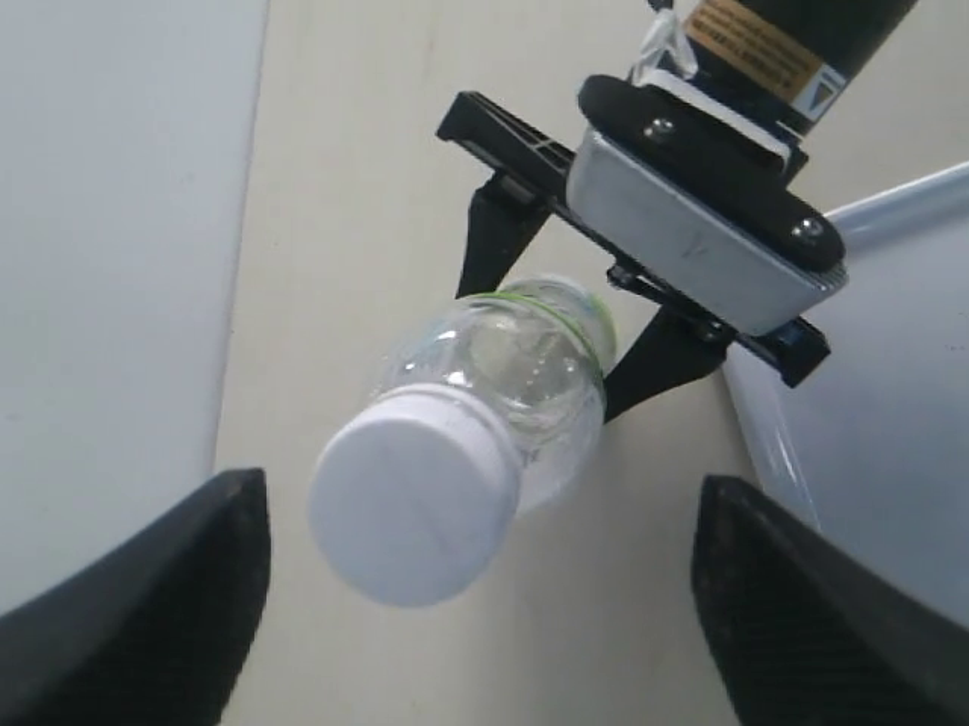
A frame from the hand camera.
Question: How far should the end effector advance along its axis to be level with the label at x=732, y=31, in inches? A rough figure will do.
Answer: Around 6 inches.

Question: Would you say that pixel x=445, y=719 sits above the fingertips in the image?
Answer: No.

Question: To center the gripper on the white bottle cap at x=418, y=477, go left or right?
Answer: Left.

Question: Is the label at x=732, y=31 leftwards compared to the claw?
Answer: No.

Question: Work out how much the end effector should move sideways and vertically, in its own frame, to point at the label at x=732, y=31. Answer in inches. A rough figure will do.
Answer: Right by 3 inches, then up by 3 inches.

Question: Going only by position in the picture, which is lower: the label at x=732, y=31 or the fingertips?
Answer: The fingertips.

